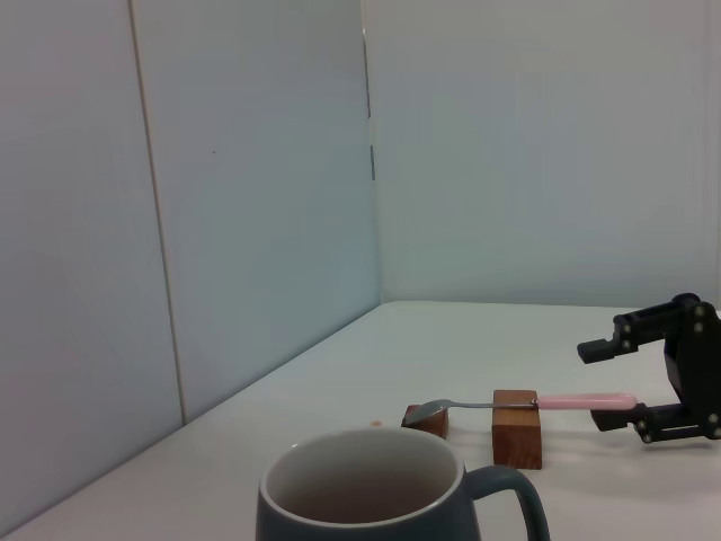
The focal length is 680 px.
- From where this photo was taken, how far away is the spot at <299, 486>, in inches?
- 11.0 in
- Checking: how far is the pink handle seen at <613, 401> from my camera right now, in inches?
- 17.8 in
- Which sits in front relative to the camera, the spot at <570, 383> or the spot at <705, 416>?
- The spot at <705, 416>
- At what distance from the camera does the spot at <445, 81> appear, in inches?
- 33.9 in
- What's the distance between the spot at <297, 277> and the pink handle seen at <613, 401>, in inches?
- 15.1 in
- So how far away from us is the spot at <339, 303> in this picture, in inches?
- 32.9 in
